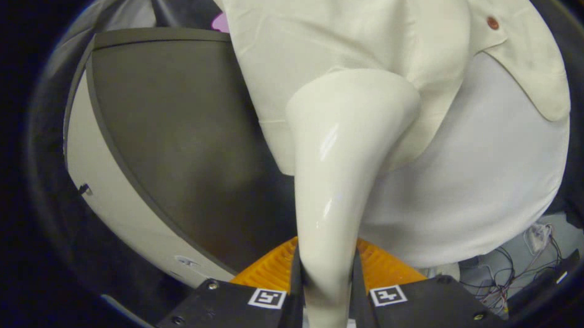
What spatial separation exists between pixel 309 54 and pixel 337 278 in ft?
0.58

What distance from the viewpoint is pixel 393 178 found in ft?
0.55

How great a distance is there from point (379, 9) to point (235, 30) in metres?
0.13

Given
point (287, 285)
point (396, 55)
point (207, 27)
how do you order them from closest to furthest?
point (287, 285), point (396, 55), point (207, 27)

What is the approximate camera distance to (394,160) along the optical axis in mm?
143

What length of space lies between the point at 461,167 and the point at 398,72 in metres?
0.11

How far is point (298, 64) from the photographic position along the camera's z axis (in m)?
0.14

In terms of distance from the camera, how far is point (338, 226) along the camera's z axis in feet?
0.35

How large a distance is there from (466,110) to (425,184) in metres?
0.09

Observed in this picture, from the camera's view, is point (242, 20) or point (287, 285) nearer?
point (287, 285)

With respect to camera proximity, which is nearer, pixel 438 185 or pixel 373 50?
pixel 373 50

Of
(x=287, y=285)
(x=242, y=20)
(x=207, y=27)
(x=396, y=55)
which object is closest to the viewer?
(x=287, y=285)

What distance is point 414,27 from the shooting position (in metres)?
0.10

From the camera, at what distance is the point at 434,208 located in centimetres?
15.8

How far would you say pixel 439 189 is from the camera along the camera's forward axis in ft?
0.50

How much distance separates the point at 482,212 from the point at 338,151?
0.597ft

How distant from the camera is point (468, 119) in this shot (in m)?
0.12

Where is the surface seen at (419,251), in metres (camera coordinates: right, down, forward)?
(0.138, 0.118, 0.177)

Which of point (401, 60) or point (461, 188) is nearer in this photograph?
point (401, 60)

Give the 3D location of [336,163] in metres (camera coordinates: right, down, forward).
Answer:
(0.024, 0.000, 0.107)

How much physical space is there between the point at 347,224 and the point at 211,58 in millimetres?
187

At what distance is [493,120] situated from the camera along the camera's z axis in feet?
0.35

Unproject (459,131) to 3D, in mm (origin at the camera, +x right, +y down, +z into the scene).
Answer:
(141, -31, 127)
